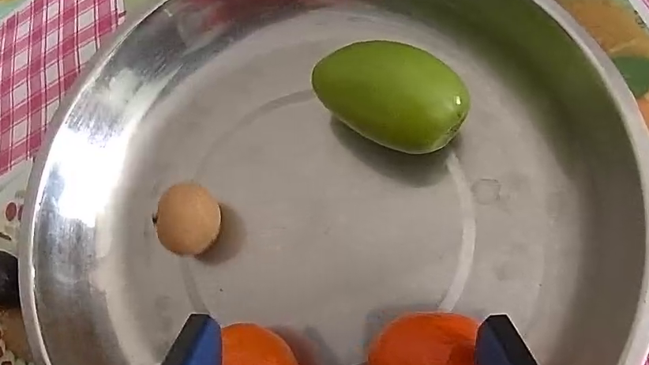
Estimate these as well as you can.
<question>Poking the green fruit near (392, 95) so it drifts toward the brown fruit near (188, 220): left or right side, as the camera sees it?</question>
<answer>right</answer>
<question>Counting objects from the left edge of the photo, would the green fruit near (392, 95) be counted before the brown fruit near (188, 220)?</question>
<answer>no</answer>
